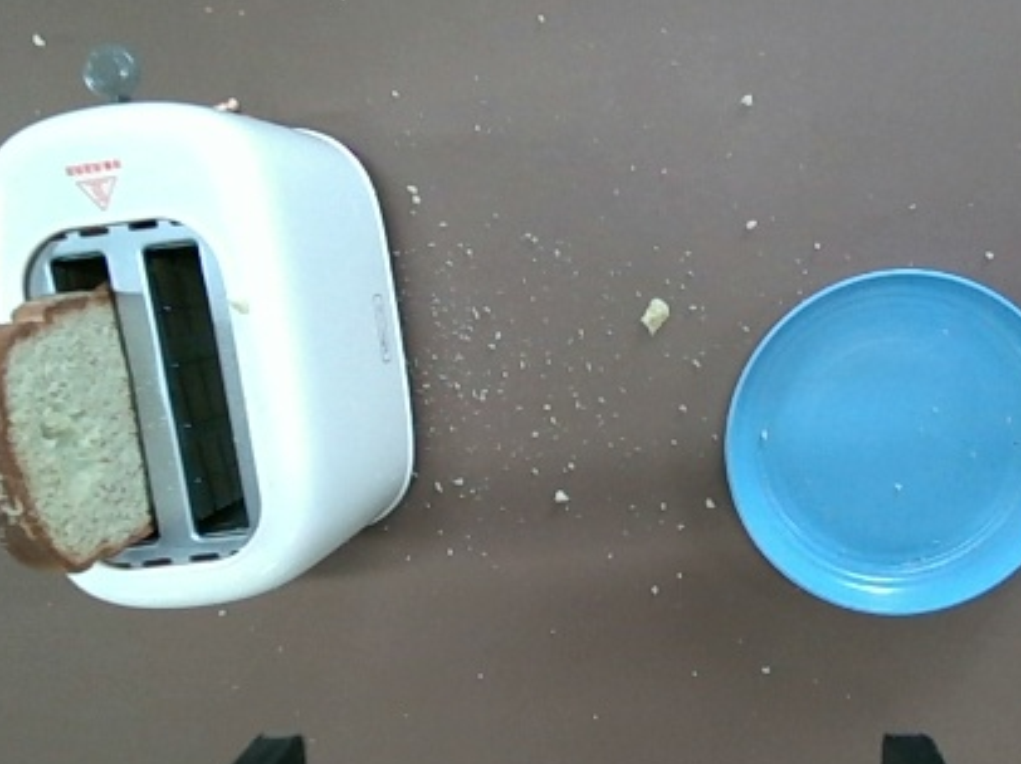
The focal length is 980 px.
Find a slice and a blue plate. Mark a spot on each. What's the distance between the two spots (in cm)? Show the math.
Slice: at (44, 420), depth ≈ 36.8 cm
Blue plate: at (899, 441), depth ≈ 56.3 cm
Offset in the image plane ≈ 37.3 cm
Depth offset = 56.3 - 36.8 = 19.5 cm
Distance = sqrt(offset in the image plane^2 + depth offset^2) = sqrt(37.3^2 + 19.5^2) = 42.1 cm
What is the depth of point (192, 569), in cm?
42.6
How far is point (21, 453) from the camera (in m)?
0.354
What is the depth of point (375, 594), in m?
0.594
